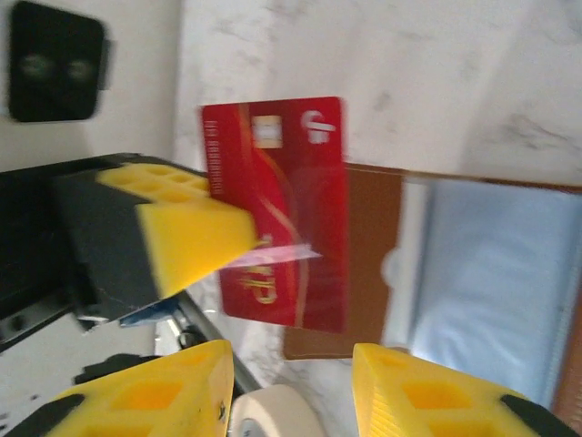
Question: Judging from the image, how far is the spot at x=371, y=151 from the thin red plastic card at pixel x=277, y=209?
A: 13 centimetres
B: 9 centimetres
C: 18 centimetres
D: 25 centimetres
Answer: A

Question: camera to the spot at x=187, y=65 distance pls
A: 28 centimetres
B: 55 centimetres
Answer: B

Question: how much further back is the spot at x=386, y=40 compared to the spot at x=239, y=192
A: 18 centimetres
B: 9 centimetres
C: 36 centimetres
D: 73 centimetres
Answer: B

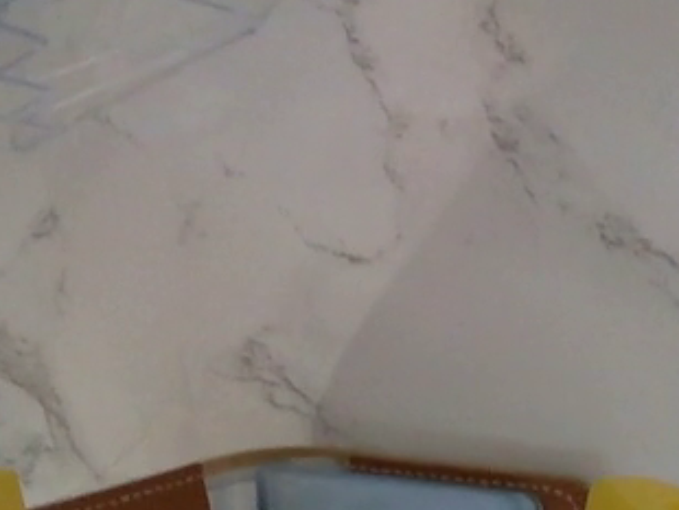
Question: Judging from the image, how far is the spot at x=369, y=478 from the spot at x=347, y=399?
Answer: 2 centimetres

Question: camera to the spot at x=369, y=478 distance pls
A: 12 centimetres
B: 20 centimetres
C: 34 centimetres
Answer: B

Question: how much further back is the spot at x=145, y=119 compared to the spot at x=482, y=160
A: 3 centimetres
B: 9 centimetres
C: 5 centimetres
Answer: C

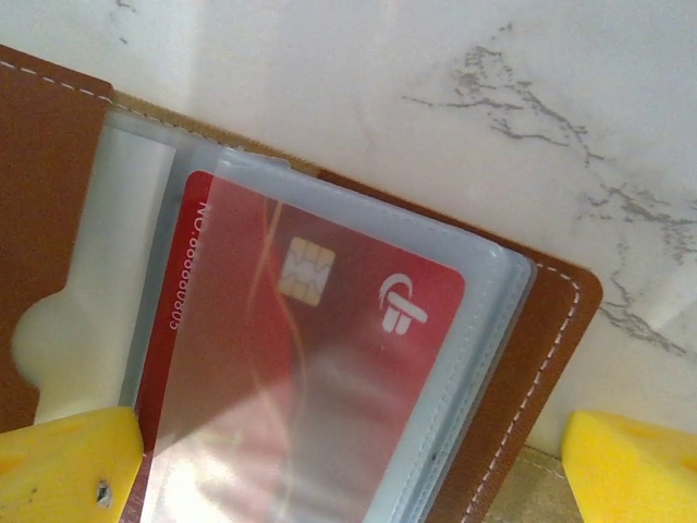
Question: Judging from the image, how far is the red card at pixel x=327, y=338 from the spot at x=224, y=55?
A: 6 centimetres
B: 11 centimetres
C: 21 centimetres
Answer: A

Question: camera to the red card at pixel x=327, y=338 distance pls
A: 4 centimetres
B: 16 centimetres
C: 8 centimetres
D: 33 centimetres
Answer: C

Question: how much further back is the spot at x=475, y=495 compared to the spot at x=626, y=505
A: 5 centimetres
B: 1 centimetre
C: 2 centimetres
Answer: C

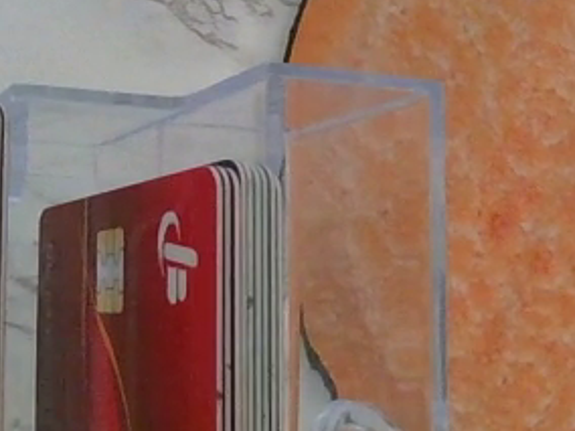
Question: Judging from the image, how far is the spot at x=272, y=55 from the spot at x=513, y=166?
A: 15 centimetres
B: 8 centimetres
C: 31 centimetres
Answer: B

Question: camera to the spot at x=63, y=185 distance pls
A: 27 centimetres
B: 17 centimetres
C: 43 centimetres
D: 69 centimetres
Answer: B

